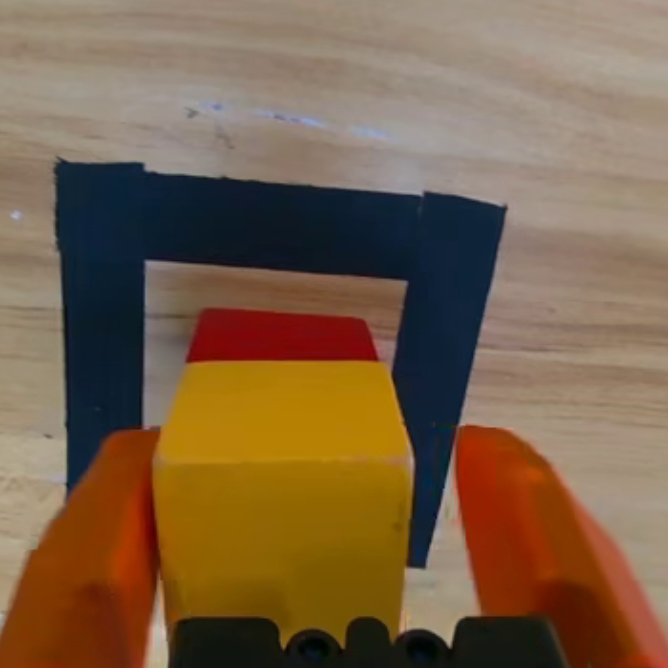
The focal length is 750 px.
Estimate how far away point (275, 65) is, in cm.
15.8
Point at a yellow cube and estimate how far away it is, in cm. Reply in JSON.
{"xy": [285, 464], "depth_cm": 10.9}
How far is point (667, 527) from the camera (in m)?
0.209
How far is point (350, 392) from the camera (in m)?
0.127
